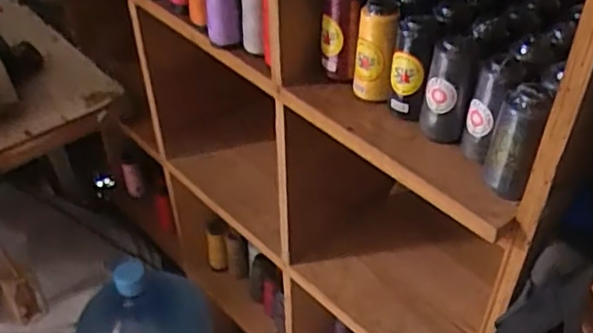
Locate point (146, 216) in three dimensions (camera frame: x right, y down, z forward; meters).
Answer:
(-0.346, 0.122, 1.487)

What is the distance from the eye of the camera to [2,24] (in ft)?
4.34

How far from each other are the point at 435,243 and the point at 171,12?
0.51 meters

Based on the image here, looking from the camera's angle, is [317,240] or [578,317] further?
[317,240]

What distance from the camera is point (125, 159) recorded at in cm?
131.8

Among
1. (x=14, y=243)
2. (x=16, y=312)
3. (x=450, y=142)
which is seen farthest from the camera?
(x=14, y=243)

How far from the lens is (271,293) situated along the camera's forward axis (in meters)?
1.20

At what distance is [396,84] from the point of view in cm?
66.4

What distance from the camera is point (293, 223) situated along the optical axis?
92.5cm

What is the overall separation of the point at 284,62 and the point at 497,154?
11.57 inches

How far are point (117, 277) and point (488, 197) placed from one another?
79.4cm

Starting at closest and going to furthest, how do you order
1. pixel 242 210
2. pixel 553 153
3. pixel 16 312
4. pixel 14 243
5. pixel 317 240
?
pixel 553 153 → pixel 317 240 → pixel 242 210 → pixel 16 312 → pixel 14 243

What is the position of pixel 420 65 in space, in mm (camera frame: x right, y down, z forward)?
(130, -104, 632)

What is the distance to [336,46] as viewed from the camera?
712 millimetres

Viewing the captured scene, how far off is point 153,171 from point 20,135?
31.0 cm

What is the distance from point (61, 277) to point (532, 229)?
1154 mm

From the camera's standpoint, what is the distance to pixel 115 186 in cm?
144.1

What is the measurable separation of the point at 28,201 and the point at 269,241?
2.117 feet

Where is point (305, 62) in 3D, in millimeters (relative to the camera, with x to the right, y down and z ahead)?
(14, -121, 737)

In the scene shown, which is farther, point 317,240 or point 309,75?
point 317,240

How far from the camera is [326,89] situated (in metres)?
0.73

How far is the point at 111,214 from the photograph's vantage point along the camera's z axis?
4.921ft

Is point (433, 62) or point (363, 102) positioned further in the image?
point (363, 102)
